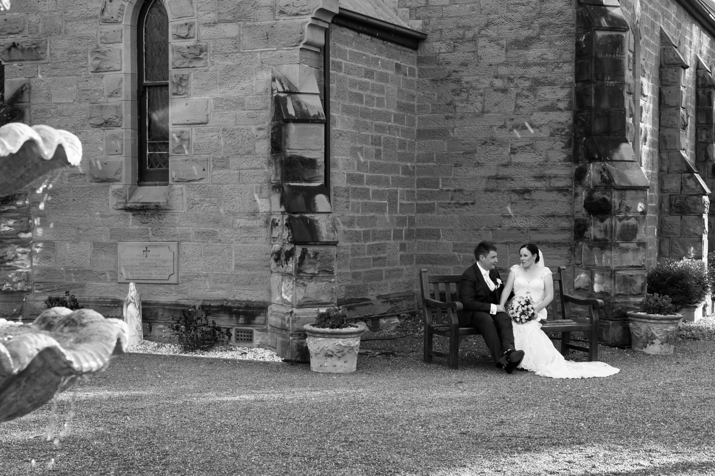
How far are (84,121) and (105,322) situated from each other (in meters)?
10.8

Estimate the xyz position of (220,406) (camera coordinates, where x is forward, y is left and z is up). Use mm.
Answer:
(10468, 1295, -1587)

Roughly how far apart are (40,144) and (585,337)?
41.0 ft

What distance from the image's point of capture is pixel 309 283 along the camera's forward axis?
43.1ft

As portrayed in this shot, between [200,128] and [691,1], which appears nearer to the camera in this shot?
[200,128]

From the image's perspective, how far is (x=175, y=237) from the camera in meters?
14.1

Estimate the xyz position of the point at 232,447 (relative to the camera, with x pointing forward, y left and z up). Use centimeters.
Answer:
(876, 99, -165)

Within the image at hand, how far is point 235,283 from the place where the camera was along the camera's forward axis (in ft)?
45.4

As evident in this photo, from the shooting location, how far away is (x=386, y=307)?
52.7 ft

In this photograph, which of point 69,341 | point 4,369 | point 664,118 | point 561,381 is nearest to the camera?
point 4,369

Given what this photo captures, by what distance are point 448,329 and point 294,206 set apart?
2.67 meters

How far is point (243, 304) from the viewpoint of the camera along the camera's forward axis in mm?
13790

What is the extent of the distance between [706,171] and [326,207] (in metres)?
12.8

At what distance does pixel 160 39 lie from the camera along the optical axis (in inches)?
571

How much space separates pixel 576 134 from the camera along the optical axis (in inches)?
632

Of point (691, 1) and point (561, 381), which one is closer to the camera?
point (561, 381)

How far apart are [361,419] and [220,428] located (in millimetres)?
1292

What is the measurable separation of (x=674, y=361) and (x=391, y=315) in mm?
4010

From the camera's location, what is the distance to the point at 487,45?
16.6m

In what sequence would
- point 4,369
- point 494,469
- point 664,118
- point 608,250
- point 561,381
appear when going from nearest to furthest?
point 4,369 → point 494,469 → point 561,381 → point 608,250 → point 664,118

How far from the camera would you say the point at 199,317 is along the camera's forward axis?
1388 cm

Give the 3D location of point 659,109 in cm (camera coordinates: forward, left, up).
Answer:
(2089, -554, 237)

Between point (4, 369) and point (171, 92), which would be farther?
point (171, 92)
